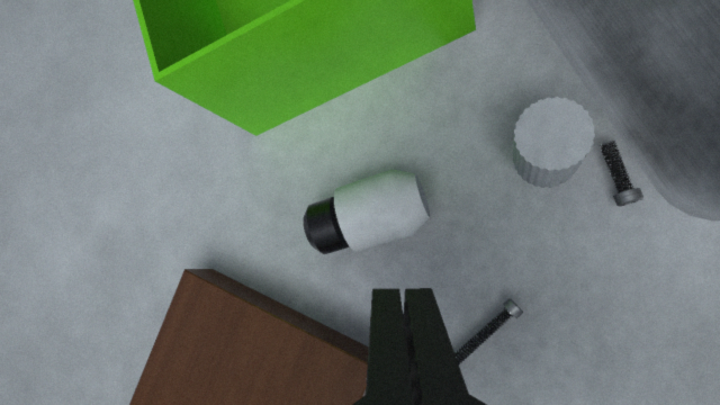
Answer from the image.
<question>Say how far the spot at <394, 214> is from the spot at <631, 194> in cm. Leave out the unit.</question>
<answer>7.2</answer>
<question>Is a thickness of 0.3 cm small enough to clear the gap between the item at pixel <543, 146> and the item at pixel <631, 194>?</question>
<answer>Yes.</answer>
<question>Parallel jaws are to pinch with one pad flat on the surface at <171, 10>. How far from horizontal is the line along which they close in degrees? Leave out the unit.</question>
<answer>0</answer>
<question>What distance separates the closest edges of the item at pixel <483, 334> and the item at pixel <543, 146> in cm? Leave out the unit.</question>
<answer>3.8</answer>
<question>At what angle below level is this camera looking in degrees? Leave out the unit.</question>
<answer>71</answer>
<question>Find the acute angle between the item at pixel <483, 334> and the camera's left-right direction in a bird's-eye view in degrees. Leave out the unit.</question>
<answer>42</answer>
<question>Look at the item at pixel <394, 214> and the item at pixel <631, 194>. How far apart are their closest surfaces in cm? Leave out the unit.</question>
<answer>5.7</answer>
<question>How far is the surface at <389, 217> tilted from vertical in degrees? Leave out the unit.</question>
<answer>61</answer>
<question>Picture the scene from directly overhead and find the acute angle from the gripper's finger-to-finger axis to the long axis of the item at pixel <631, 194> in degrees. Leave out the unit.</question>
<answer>75</answer>
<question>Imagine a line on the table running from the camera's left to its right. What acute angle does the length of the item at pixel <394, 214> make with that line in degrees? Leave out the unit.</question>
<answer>15</answer>
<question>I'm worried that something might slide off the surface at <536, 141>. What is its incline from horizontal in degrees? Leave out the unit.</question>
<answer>0</answer>
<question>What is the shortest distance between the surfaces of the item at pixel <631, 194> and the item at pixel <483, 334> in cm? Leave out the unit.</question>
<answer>4.4</answer>
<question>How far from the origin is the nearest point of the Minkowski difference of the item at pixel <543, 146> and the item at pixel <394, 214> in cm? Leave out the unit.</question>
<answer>3.1</answer>
